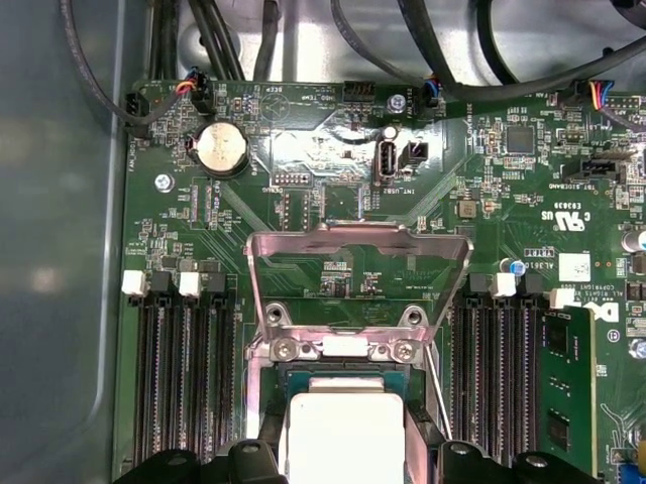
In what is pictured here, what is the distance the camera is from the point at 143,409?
0.154m

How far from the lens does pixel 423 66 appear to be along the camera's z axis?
0.183 m

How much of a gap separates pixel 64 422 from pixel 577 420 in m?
0.172

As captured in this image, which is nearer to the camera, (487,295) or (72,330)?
(72,330)

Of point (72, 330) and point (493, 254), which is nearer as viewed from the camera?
point (72, 330)

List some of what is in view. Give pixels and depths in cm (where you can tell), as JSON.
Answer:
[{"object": "green motherboard", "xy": [303, 151], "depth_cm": 16.4}, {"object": "cpu cover", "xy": [353, 240]}]

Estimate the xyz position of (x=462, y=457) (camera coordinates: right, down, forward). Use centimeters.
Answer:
(3.6, 5.4, 10.1)

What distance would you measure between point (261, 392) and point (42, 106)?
0.399 ft

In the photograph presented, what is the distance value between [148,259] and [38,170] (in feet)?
0.178

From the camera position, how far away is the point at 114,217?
0.515 feet

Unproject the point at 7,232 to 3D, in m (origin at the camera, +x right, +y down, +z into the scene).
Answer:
(-0.083, -0.004, 0.104)

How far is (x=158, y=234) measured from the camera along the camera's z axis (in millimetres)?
161

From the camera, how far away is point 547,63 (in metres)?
0.181

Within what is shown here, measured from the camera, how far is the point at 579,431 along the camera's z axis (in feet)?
0.432

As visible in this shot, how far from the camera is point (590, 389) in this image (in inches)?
5.03

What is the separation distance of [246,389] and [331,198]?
83 millimetres

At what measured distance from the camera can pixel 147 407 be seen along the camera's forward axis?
0.154 metres
